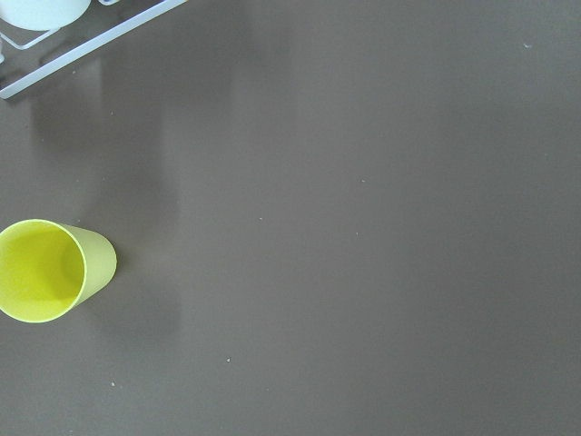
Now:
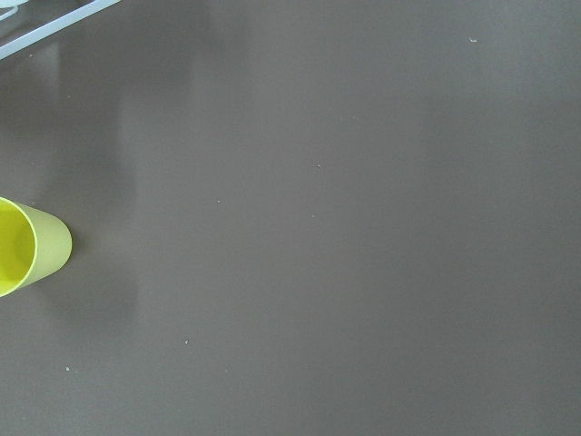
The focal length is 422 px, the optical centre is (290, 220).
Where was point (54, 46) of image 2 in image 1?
[98, 62]
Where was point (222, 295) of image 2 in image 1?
[265, 314]
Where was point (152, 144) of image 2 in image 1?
[194, 161]
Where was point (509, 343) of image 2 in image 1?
[563, 368]
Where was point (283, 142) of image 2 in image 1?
[327, 157]
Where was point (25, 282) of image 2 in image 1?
[77, 303]
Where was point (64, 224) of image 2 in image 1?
[109, 242]
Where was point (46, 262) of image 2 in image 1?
[93, 281]
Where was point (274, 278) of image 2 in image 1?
[317, 297]
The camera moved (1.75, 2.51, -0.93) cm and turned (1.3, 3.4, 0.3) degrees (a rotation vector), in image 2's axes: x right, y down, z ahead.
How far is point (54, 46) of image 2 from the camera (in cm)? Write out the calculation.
Match in image 1: (98, 62)
Lens distortion: small
Corrected for the turn = (98, 62) rotated by (-1.3, -3.4, -0.3) degrees = (68, 69)
Disparity in y = 69 − 46 = 23 px
Pixels from centre = 69 − 220 = -151 px
Depth = (focal length × move down − pixels from centre × move ahead) / disparity = (422 × 2.51 − (-151) × (-0.93)) / 23 = (1059.22 − 140.43) / 23 = 918.79 / 23 = 39.9 cm
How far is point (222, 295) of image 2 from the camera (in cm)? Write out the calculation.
Match in image 1: (265, 314)
Lens distortion: small
Corrected for the turn = (265, 314) rotated by (-1.3, -3.4, -0.3) degrees = (240, 325)
Disparity in y = 325 − 295 = 30 px
Pixels from centre = 325 − 220 = 105 px
Depth = (focal length × move down − pixels from centre × move ahead) / disparity = (422 × 2.51 − 105 × (-0.93)) / 30 = (1059.22 − (-97.65)) / 30 = 1156.87 / 30 = 38.6 cm
